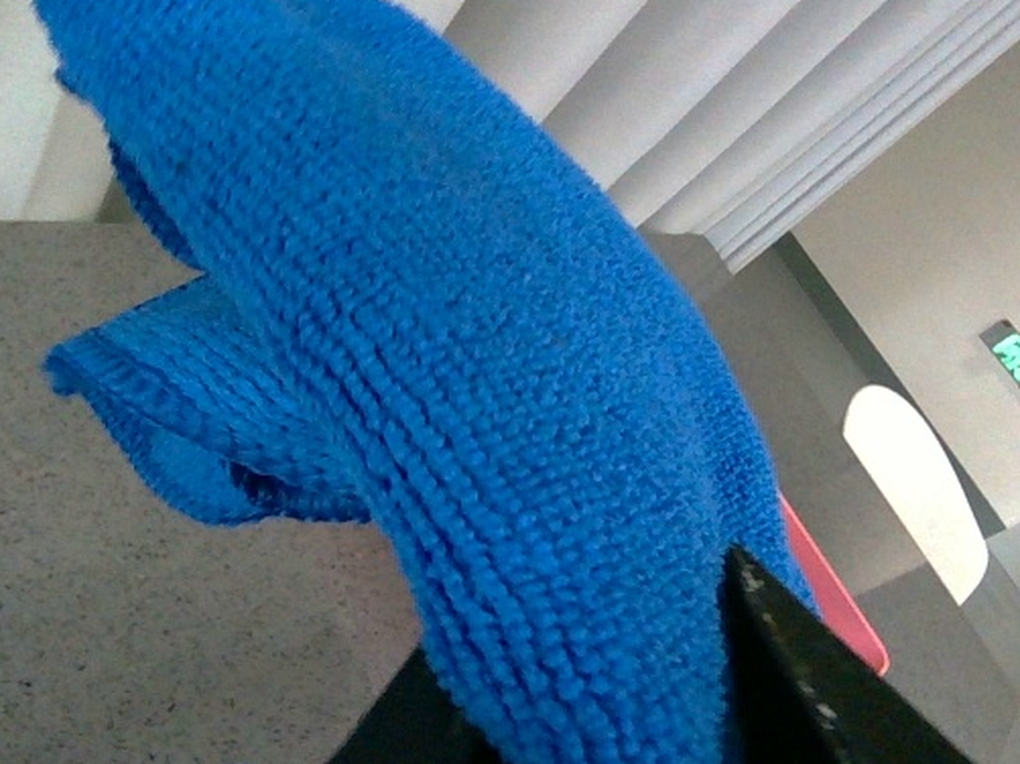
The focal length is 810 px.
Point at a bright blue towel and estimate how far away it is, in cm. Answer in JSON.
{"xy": [427, 340], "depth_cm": 8.0}
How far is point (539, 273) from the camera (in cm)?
9.4
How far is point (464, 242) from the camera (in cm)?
9.1
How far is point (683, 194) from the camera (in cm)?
90.3
